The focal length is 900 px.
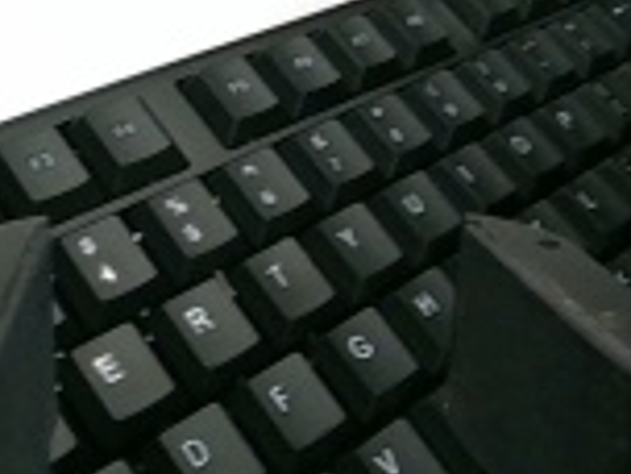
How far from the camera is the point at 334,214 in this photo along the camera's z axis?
7.34 inches

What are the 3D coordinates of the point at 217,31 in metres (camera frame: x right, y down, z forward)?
(-0.026, -0.053, 0.230)

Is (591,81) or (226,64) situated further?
(591,81)

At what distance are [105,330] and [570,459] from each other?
8.9cm

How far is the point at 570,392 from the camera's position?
0.083m

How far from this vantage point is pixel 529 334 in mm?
90

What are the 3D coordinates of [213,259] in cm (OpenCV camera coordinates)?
(-1.9, 0.4, 16.5)

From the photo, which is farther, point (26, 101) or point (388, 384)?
point (26, 101)

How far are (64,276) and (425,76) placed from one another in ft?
0.338

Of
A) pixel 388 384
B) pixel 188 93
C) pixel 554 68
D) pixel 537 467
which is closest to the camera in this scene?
pixel 537 467

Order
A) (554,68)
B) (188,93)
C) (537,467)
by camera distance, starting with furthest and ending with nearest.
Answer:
(554,68), (188,93), (537,467)

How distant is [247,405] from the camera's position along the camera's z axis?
0.152 meters

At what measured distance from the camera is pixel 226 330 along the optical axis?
0.512 ft

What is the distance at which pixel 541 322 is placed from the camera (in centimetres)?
8.7

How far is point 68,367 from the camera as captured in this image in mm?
142

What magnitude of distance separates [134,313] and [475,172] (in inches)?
3.36

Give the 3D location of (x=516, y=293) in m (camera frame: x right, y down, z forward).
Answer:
(0.019, 0.005, 0.091)

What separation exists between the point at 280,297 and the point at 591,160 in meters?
0.100

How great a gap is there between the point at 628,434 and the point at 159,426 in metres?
0.088

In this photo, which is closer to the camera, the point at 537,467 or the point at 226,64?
the point at 537,467

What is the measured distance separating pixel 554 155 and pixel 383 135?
44 millimetres

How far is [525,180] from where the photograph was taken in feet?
0.686

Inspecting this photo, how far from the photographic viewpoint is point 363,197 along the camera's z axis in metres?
0.193
